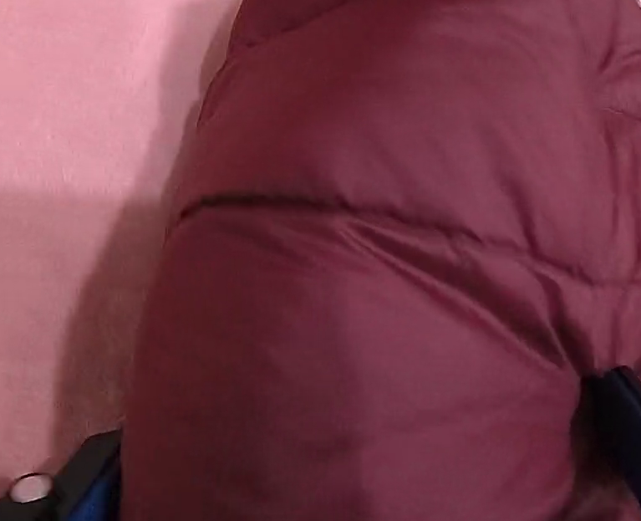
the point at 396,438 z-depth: 7.4 cm.
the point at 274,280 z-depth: 7.7 cm.
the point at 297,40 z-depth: 10.0 cm.
